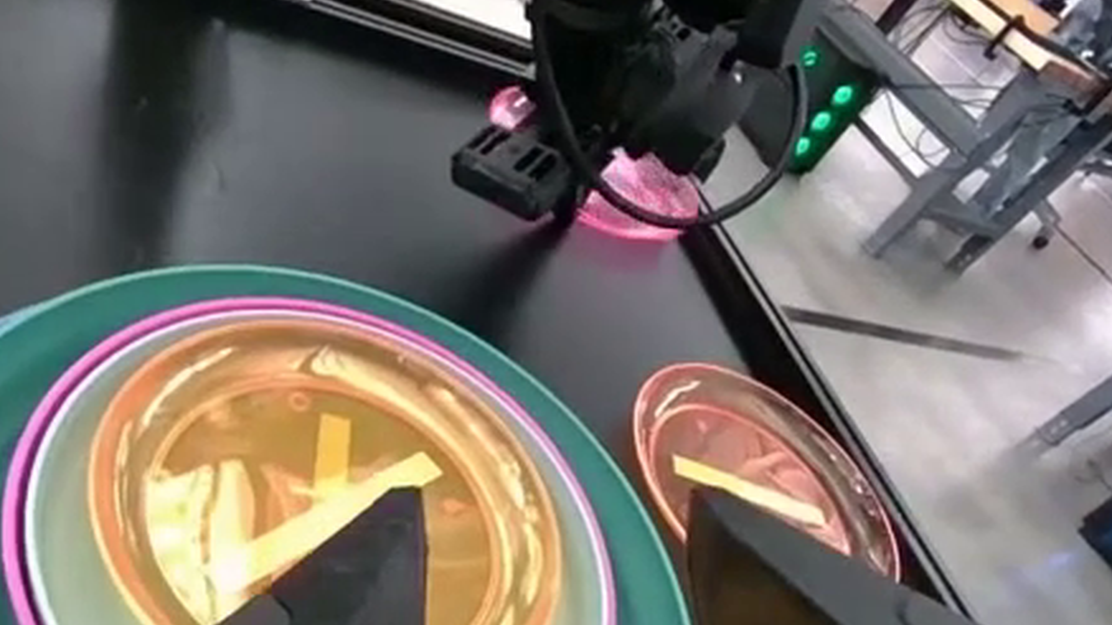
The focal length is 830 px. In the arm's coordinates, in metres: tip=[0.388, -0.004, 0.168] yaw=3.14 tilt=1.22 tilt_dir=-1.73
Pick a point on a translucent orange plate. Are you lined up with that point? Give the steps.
Translucent orange plate: pixel (724, 438)
Spot straight below the gripper: below the picture
Gap right in the picture ≈ 0.210 m
Gap up in the picture ≈ 0.246 m
Picture right, in the arm's axes = (cos(yaw), sin(yaw)) = (cos(3.14), sin(3.14)) = (-1.000, 0.002)
Picture up, in the arm's axes = (-sin(yaw), cos(yaw)) = (-0.002, -1.000)
Move = gap right × picture right + gap up × picture up = 0.210 × (-1.000, 0.002) + 0.246 × (-0.002, -1.000) = (-0.210, -0.246) m
Goal = tip + move = (0.388, -0.004) + (-0.210, -0.246) = (0.178, -0.250) m
Distance to move = √((-0.210)² + (-0.246)²) = 0.323 m
Lined up (within 0.02 m)? 0.323 ≥ 0.02, so no
